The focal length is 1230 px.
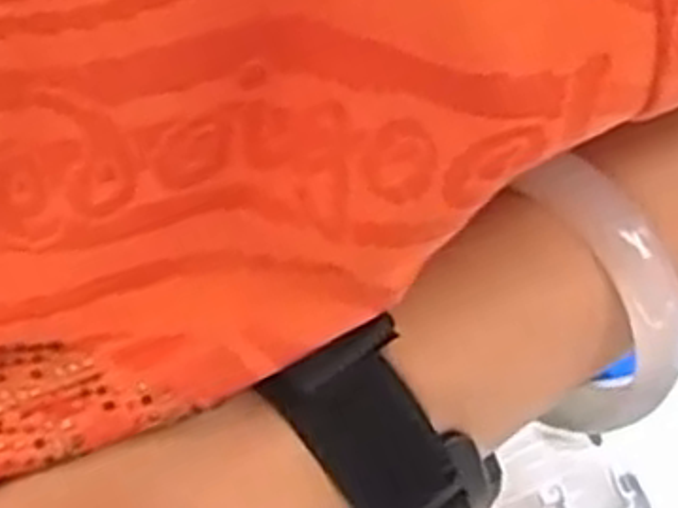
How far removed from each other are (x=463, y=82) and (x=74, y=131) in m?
0.058

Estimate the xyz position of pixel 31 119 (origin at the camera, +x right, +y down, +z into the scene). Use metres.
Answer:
(-0.043, -0.019, 0.183)

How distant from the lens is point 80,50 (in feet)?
0.580

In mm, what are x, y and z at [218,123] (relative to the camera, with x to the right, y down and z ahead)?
(-18, -19, 191)

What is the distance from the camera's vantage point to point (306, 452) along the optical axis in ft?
0.713

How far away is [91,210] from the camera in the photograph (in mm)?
193

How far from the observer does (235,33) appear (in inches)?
7.02

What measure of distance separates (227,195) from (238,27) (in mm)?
30

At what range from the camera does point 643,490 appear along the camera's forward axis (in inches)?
17.92

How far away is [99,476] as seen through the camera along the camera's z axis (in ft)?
0.671

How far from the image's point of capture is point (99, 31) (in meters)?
0.176

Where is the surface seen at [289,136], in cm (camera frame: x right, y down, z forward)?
(-0.7, -1.7, 19.1)

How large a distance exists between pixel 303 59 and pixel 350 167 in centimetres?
1.7

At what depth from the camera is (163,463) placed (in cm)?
20.8

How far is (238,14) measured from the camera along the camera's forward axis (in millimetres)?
177
